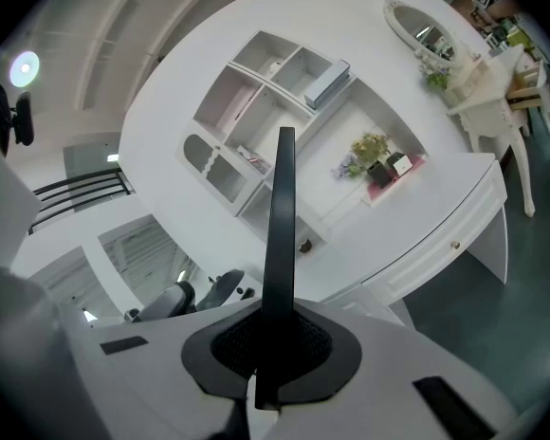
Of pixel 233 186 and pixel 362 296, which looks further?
pixel 233 186

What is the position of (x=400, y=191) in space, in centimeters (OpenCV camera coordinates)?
(56.8, -13.6, 51.3)

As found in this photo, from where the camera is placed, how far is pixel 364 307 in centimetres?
41.0

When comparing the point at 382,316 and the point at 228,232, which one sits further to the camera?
the point at 228,232

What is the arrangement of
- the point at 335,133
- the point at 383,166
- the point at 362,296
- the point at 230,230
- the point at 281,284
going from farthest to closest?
the point at 230,230
the point at 335,133
the point at 383,166
the point at 362,296
the point at 281,284

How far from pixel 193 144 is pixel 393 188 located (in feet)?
3.868

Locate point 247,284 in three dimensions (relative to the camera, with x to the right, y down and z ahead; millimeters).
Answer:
(-219, 500, 1039)

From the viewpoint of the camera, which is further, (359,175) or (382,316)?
(359,175)

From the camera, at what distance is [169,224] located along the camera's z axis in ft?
5.027

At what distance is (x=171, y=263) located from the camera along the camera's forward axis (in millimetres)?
3598

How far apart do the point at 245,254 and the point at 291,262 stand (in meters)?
1.277

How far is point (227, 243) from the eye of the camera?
1325 millimetres

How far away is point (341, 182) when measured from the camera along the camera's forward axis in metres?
0.856

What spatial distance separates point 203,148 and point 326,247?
3.123 feet

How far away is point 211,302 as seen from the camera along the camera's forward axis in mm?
812

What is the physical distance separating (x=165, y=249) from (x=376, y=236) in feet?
12.384

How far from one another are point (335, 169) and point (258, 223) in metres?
0.610

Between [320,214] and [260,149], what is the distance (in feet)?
2.043

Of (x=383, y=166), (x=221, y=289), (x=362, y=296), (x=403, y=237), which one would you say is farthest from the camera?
(x=221, y=289)

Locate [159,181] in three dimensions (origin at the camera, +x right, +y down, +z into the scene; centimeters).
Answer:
(-129.6, -43.6, 135.5)

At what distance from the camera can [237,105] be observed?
0.877 meters

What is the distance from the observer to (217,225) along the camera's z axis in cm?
128.9

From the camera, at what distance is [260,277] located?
4.375 ft
